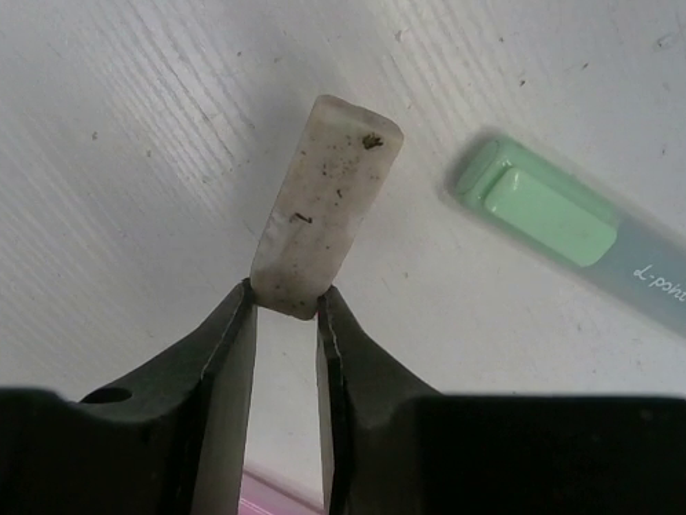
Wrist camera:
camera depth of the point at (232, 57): 144mm
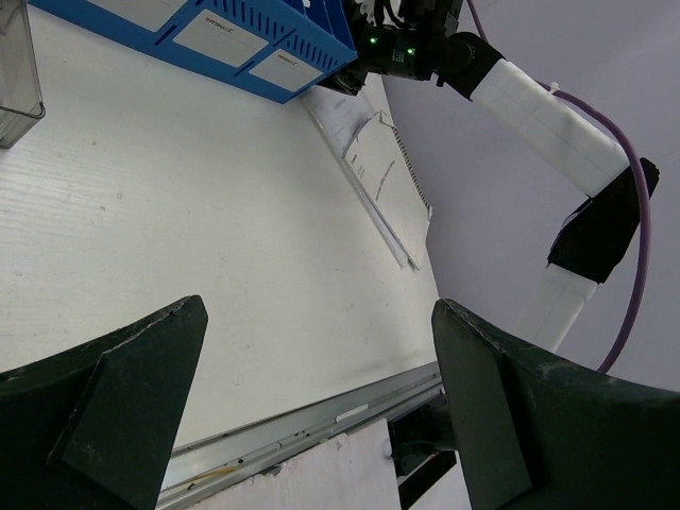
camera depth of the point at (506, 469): 86mm
